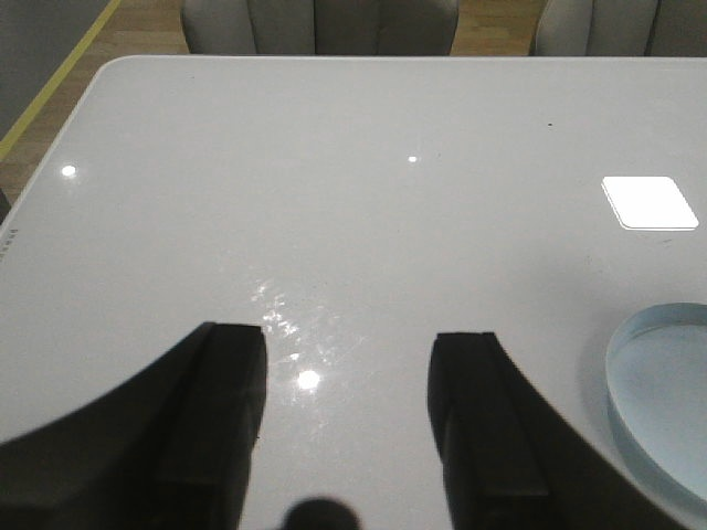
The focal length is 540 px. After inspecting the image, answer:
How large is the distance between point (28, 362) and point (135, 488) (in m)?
0.46

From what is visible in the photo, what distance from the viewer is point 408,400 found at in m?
0.43

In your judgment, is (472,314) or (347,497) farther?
(472,314)

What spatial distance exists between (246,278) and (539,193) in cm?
33.6

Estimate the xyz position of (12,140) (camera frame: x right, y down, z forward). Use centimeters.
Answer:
(-128.9, -37.6, 206.1)

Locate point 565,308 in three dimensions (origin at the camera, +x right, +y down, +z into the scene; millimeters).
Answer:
(192, 62, 497)

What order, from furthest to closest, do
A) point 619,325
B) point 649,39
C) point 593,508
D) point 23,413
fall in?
point 649,39 > point 619,325 > point 23,413 > point 593,508

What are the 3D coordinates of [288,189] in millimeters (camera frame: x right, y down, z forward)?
(-74, -58, 612)

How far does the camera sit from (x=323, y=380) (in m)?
0.44

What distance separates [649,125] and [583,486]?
74.8cm

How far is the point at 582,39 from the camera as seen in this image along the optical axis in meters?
0.96

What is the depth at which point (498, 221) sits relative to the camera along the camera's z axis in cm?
57.9

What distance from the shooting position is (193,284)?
1.685ft

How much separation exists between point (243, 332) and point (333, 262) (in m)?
0.42

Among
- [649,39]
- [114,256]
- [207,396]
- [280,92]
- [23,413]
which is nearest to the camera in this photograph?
[207,396]

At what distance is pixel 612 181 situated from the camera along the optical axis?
2.051 feet

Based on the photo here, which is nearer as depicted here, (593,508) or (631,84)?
(593,508)

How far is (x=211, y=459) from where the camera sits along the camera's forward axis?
0.08 metres

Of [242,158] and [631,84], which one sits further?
[631,84]

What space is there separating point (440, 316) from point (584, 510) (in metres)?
0.43

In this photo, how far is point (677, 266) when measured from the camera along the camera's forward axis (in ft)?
1.75

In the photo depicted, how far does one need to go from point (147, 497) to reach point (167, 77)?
0.79m

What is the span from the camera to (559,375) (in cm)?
44.9
